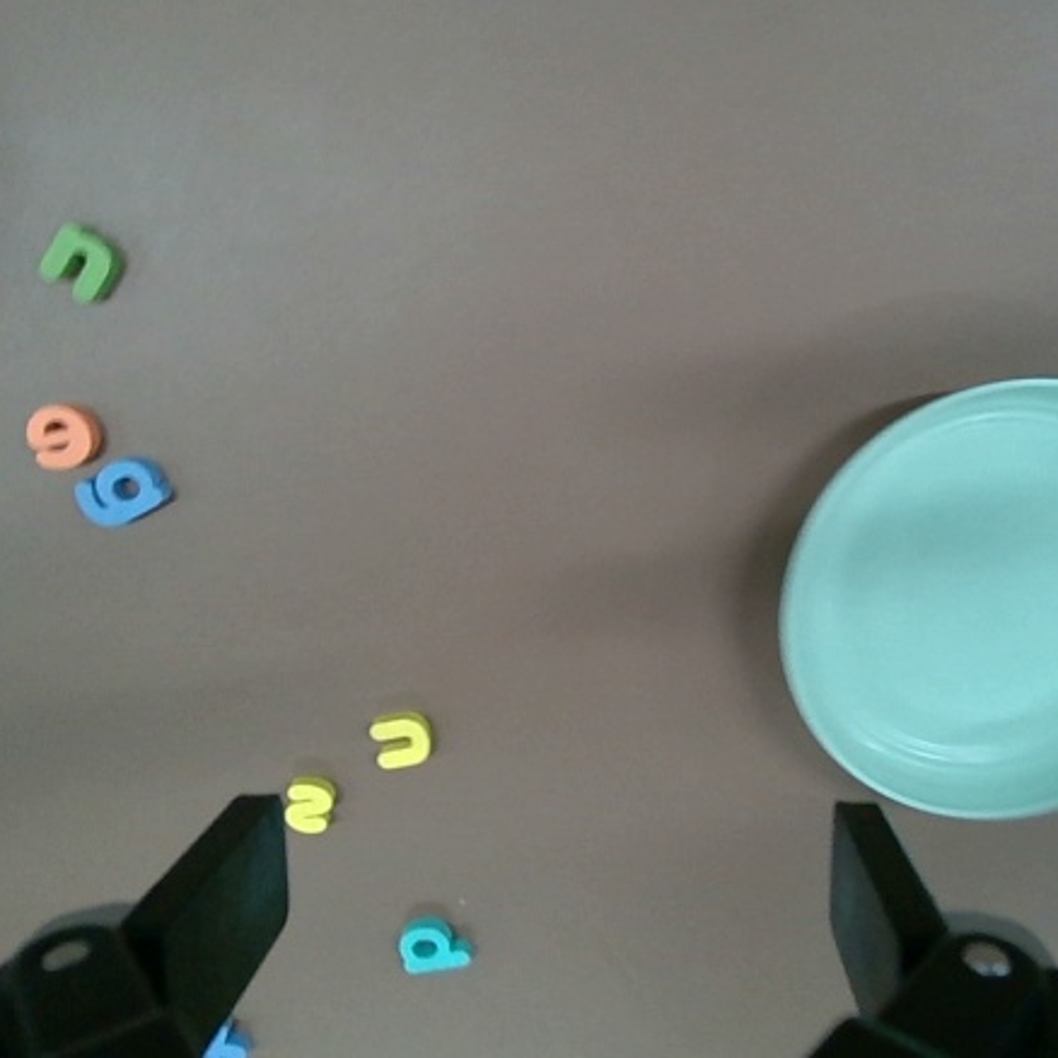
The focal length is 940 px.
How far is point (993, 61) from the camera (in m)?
0.367
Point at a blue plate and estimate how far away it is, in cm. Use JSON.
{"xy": [1018, 573], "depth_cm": 41.3}
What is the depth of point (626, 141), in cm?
36.9
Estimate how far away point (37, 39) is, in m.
0.352
